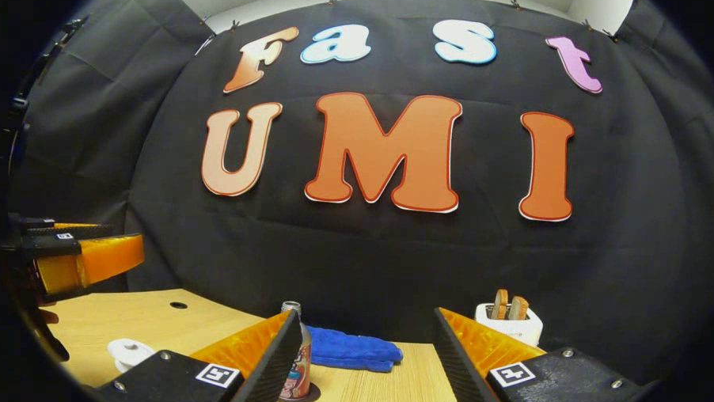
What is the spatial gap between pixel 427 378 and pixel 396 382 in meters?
0.061

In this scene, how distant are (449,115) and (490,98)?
12.5 centimetres

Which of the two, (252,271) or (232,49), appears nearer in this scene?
(252,271)

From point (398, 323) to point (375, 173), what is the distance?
0.384 metres

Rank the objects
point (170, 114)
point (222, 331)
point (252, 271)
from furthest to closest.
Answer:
point (170, 114)
point (252, 271)
point (222, 331)

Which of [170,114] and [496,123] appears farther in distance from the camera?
[170,114]

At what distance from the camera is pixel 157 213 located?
684 mm

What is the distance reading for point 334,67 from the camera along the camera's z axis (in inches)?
24.71

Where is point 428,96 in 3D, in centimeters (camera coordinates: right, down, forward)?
(16.8, -28.3, 54.1)

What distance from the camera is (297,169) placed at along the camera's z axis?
0.587 metres

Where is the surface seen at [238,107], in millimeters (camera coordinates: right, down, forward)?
(-368, -329, 679)

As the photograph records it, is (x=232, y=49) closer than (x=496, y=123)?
No

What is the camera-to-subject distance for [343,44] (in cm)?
65.2

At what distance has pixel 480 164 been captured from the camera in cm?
48.9

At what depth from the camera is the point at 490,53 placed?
0.527 m

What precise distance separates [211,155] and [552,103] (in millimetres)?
958

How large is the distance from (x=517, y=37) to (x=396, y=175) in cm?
66.8

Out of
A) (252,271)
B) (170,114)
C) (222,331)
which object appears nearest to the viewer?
(222,331)

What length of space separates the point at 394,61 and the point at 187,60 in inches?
41.80

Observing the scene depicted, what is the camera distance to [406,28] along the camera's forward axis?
0.612 meters

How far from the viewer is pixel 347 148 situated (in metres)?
0.564

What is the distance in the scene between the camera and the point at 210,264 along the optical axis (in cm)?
62.0

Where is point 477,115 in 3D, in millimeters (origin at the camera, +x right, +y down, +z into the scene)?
(274, -224, 505)
